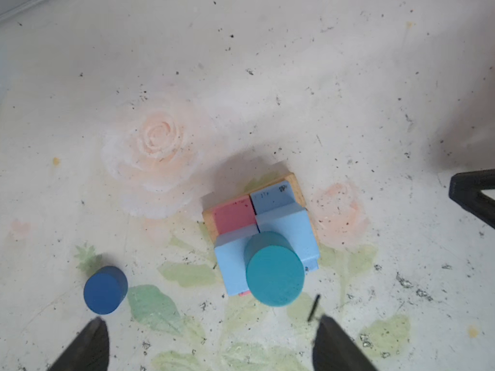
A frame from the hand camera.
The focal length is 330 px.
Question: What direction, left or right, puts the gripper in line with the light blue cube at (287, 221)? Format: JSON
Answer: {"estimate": "right"}

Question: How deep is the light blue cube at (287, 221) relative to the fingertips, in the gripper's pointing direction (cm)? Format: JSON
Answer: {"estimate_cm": 9.7}

